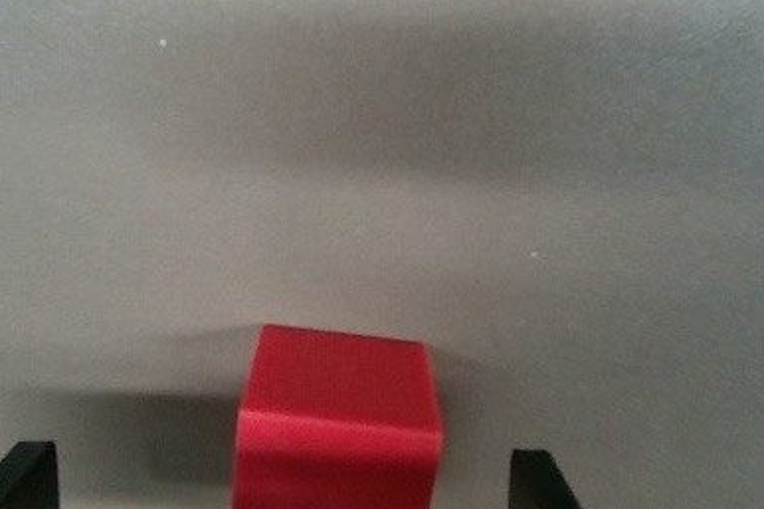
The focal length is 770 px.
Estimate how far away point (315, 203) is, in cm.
14.9
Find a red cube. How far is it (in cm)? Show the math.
Location: (337, 454)
Edge pixels: (235, 448), (434, 471)
Size in the image = √((434 − 235)² + (471 − 448)²) = 200 px
Physical size ≈ 3.3 cm
Distance from the camera = focal length × physical size ÷ size in the image = 770 × 3.3 ÷ 200 = 12.7 cm
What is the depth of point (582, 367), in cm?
15.6
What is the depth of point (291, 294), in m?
0.154
